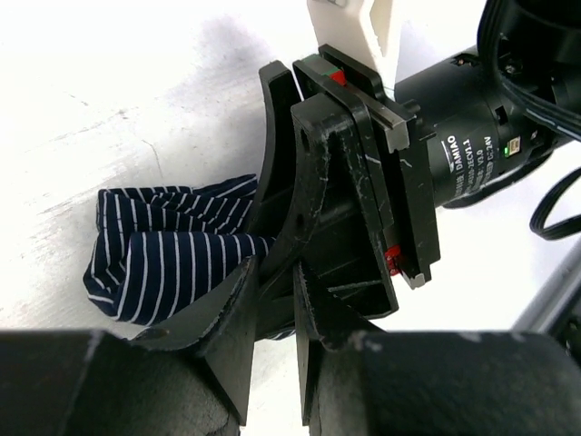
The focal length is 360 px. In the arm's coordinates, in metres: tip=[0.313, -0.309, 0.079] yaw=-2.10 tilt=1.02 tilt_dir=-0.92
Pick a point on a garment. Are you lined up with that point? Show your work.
Garment: pixel (168, 242)
Spot straight below the gripper: (276, 263)
Gap right in the picture ≈ -0.037 m
Gap up in the picture ≈ 0.008 m
Picture right, in the arm's axes = (cos(yaw), sin(yaw)) = (cos(-2.10), sin(-2.10)) = (-0.505, -0.863)
Picture up, in the arm's axes = (-sin(yaw), cos(yaw)) = (0.863, -0.505)
Move = gap right × picture right + gap up × picture up = -0.037 × (-0.505, -0.863) + 0.008 × (0.863, -0.505) = (0.026, 0.028) m
Goal = tip + move = (0.313, -0.309) + (0.026, 0.028) = (0.339, -0.281) m
Length of the move = √(0.026² + 0.028²) = 0.038 m
Lined up (within 0.02 m)? 0.038 ≥ 0.02, so no
